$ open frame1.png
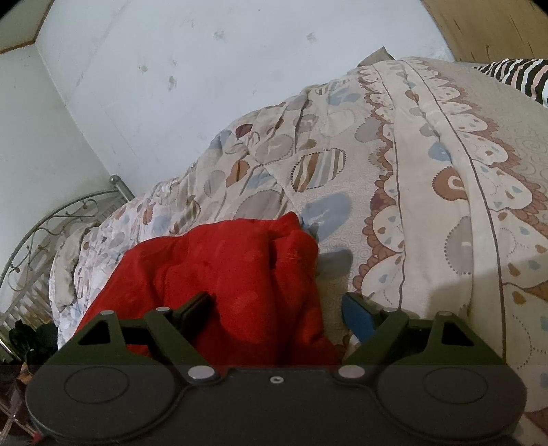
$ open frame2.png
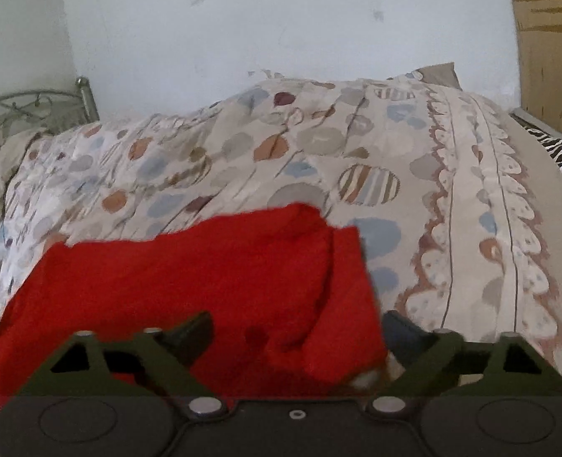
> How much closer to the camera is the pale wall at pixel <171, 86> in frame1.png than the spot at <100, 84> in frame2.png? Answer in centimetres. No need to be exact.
31 cm
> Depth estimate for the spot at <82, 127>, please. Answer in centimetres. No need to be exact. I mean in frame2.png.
Approx. 80 cm
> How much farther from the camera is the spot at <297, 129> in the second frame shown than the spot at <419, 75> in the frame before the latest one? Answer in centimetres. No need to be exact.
20 cm
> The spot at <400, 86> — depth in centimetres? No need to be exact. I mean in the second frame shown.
Approx. 60 cm
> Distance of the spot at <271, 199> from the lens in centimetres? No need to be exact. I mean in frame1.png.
Approx. 32 cm
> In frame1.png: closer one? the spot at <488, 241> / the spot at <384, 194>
The spot at <488, 241>
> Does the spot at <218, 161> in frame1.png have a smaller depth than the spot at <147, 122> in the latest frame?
Yes
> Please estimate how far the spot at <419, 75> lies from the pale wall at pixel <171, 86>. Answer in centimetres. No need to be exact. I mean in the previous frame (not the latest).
Approx. 145 cm
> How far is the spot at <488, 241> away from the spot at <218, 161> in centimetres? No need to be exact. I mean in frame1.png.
Approx. 50 cm
